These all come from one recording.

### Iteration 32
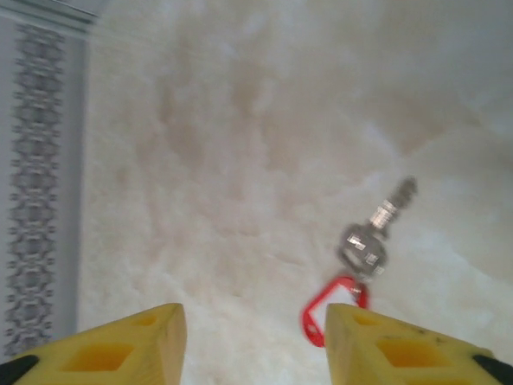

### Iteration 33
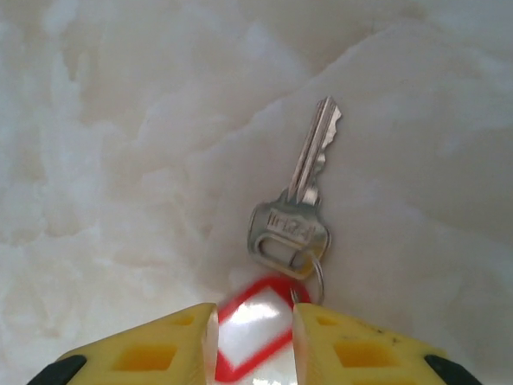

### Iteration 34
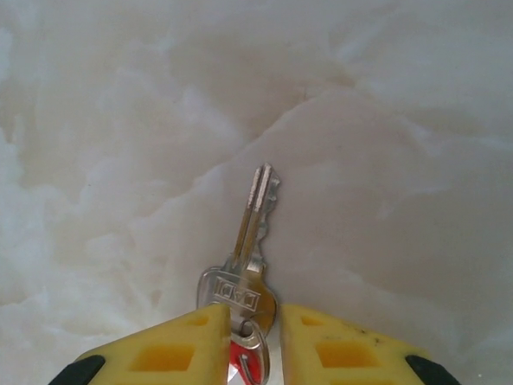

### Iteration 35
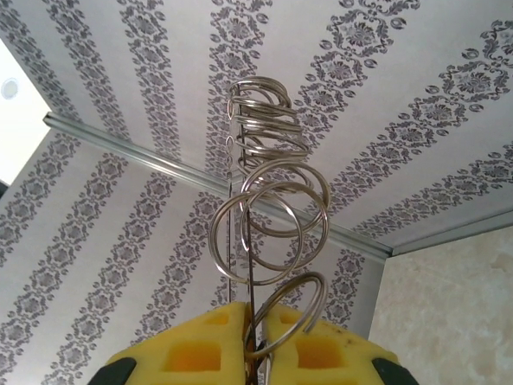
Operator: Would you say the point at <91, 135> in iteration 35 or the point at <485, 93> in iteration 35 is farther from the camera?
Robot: That would be the point at <91, 135> in iteration 35.
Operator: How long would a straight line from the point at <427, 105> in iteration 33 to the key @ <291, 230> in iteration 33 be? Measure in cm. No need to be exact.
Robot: About 5 centimetres, straight-line.
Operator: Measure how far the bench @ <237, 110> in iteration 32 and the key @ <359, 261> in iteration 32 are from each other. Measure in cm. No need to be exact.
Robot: Estimated: 14 centimetres.
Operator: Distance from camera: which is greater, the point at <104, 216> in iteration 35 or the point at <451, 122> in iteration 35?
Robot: Probably the point at <104, 216> in iteration 35.
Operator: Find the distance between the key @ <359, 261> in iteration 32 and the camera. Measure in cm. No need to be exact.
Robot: Around 17 centimetres.
